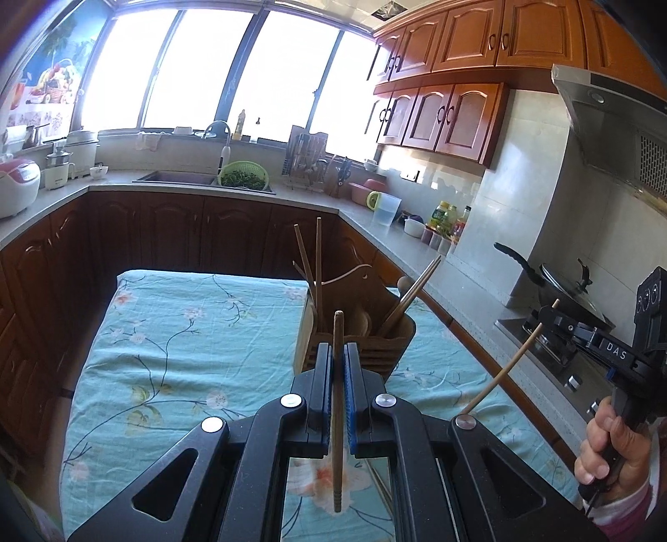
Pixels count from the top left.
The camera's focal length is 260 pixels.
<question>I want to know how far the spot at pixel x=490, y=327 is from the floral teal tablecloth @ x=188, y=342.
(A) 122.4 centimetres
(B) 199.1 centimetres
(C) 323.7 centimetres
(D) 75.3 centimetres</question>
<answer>D</answer>
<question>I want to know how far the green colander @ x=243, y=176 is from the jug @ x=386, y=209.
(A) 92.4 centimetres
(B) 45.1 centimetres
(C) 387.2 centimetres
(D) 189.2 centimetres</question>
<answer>A</answer>
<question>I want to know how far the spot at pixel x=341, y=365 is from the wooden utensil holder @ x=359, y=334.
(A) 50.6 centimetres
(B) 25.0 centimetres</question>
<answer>B</answer>
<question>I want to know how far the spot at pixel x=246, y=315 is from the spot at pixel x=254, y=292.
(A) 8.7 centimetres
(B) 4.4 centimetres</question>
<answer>A</answer>
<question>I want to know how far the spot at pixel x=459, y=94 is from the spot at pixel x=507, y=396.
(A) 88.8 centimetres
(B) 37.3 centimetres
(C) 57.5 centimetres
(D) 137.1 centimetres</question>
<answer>D</answer>
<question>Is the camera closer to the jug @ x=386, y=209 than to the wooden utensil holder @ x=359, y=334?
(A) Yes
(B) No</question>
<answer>B</answer>
